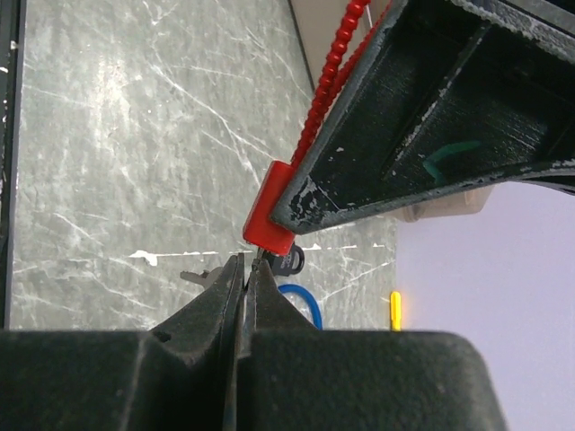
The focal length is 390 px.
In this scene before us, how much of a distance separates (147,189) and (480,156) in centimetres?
34.2

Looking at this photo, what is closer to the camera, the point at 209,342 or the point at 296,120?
the point at 209,342

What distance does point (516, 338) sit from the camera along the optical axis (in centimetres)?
70.0

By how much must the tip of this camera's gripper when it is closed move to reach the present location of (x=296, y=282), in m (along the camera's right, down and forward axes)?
(0.028, 0.082, 0.437)

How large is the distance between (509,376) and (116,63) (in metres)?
0.778

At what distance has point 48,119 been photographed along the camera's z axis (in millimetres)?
321

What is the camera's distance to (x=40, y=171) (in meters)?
0.317

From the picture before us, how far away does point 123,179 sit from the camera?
374 millimetres

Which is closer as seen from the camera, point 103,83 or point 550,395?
point 103,83

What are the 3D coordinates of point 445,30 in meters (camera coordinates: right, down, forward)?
(0.044, -0.052, 0.111)

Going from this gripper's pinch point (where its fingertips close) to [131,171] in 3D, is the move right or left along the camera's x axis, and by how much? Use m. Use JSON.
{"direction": "left", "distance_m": 0.141}

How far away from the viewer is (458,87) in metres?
0.115

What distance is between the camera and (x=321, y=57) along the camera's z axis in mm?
570

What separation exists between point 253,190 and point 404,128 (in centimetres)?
40.3

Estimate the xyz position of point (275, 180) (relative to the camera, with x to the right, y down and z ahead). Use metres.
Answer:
(-0.004, -0.012, 0.133)

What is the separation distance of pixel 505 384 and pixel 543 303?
159mm

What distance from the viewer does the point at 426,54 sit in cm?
11.5

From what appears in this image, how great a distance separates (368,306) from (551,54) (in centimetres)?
69.5

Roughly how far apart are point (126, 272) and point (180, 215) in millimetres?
85

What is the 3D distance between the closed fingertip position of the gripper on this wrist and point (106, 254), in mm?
265

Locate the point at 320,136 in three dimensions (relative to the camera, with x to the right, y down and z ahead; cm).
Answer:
(1.0, -2.4, 12.1)

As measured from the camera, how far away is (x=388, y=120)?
4.69 inches

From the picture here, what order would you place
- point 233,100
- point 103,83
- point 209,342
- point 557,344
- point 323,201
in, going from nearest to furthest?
point 209,342
point 323,201
point 103,83
point 233,100
point 557,344

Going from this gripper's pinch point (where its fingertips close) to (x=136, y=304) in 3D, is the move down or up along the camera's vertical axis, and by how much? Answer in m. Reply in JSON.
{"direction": "down", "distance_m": 0.072}

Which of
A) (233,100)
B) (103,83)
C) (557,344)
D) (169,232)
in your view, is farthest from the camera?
(557,344)

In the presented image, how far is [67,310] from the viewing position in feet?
1.096

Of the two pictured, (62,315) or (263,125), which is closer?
(62,315)
